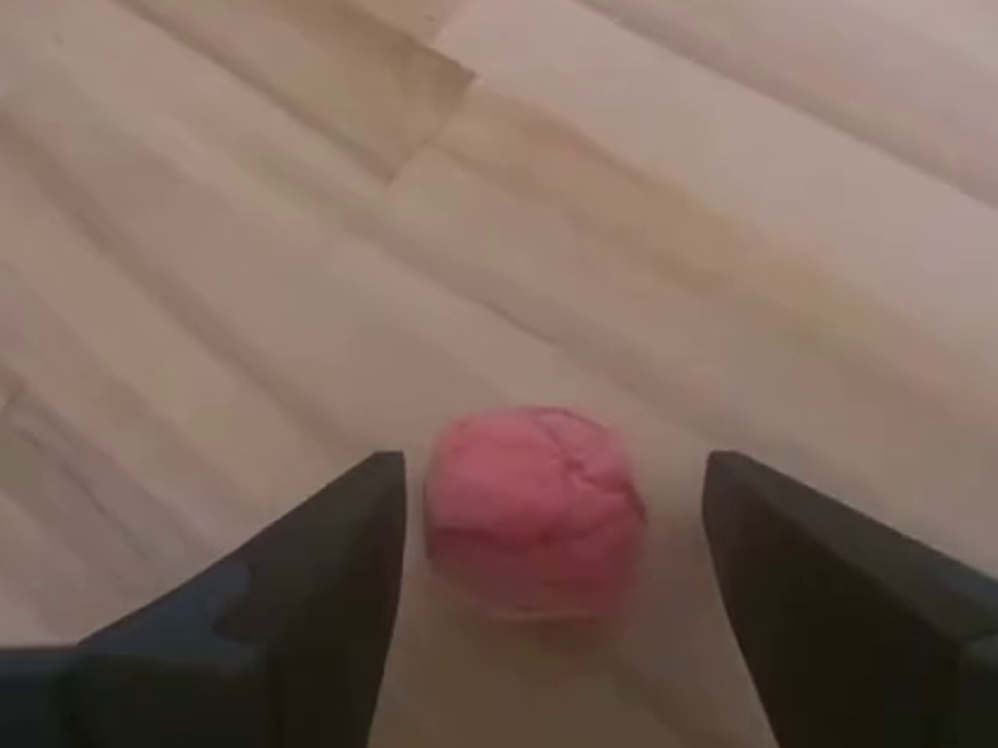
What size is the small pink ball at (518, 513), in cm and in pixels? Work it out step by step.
Actual span ≈ 3.1 cm
Edge pixels: (425, 513), (644, 513)
Span in pixels = 644 − 425 = 219 px
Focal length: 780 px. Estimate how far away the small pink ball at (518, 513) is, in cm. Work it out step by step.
Distance = focal length × actual span / span in pixels = 780 × 3.1 / 219 = 11.0 cm
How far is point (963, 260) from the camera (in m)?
0.120
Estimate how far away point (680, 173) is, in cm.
13.1
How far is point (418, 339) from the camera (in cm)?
12.8
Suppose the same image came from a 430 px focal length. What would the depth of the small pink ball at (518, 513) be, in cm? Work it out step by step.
Distance = focal length × actual span / span in pixels = 430 × 3.1 / 219 = 6.1 cm
